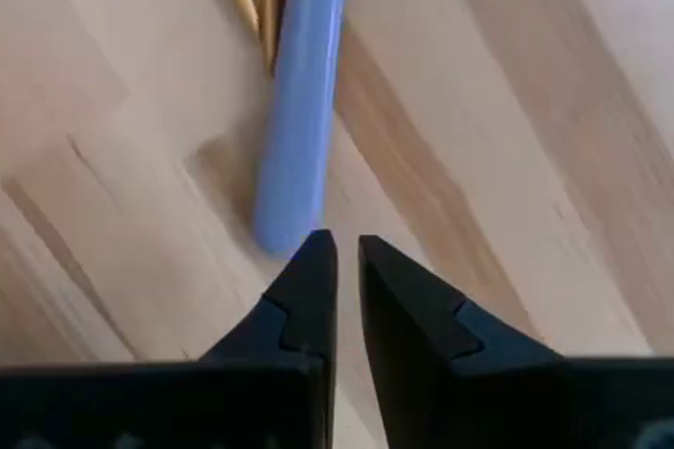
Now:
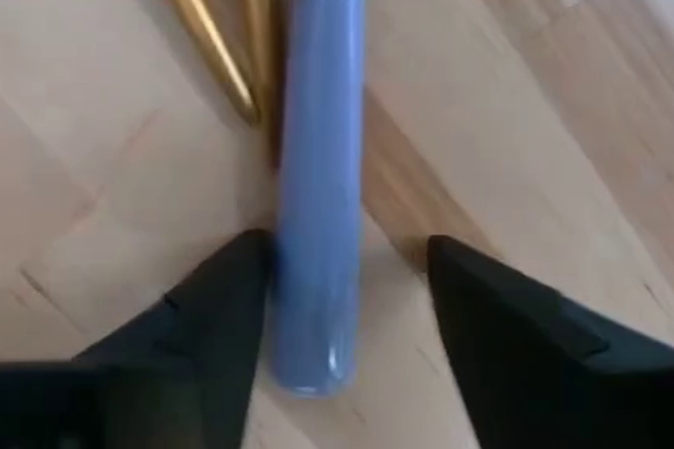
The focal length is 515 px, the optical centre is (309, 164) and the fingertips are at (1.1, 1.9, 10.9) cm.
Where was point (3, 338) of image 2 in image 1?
[50, 196]
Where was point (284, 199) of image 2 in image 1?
[275, 100]
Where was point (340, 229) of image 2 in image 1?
[315, 124]
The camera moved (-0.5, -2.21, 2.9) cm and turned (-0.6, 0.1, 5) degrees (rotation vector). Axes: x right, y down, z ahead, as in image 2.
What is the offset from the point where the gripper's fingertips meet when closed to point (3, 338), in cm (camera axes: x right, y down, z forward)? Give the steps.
Match in image 1: (50, 196)
Lens distortion: small
Without the rotation = (50, 196) rotated by (0.6, -0.1, -5) degrees = (53, 213)
Parallax in y = 213 − 338 = -125 px
Pixels from centre = 213 − 164 = 49 px
Depth = (focal length × move down − pixels from centre × move ahead) / parallax = (515 × (-2.21) − 49 × 2.9) / (-125) = (-1138.15 − 142.1) / (-125) = -1280.25 / (-125) = 10.2 cm
Right of the camera = (x − centre x) × depth / focal length = (3 − 309) × 10.2 / 515 = -6.1 cm
Down from the camera = (y − centre y) × depth / focal length = (338 − 164) × 10.2 / 515 = 3.4 cm
Offset = (right, down, depth) − fingertips = (-6.1, 3.4, 10.2) − (1.1, 1.9, 10.9) = (-7.2, 1.5, -0.7) cm
Would the fingertips close on that exact spot? no
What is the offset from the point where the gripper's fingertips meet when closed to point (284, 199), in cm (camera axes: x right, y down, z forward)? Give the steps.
Match in image 1: (275, 100)
Lens distortion: small
Without the rotation = (275, 100) rotated by (0.6, -0.1, -5) degrees = (268, 98)
Parallax in y = 98 − 199 = -101 px
Pixels from centre = 98 − 164 = -66 px
Depth = (focal length × move down − pixels from centre × move ahead) / parallax = (515 × (-2.21) − (-66) × 2.9) / (-101) = (-1138.15 − (-191.4)) / (-101) = -946.75 / (-101) = 9.4 cm
Right of the camera = (x − centre x) × depth / focal length = (284 − 309) × 9.4 / 515 = -0.5 cm
Down from the camera = (y − centre y) × depth / focal length = (199 − 164) × 9.4 / 515 = 0.6 cm
Offset = (right, down, depth) − fingertips = (-0.5, 0.6, 9.4) − (1.1, 1.9, 10.9) = (-1.6, -1.3, -1.5) cm
Would the fingertips close on that exact spot? maybe
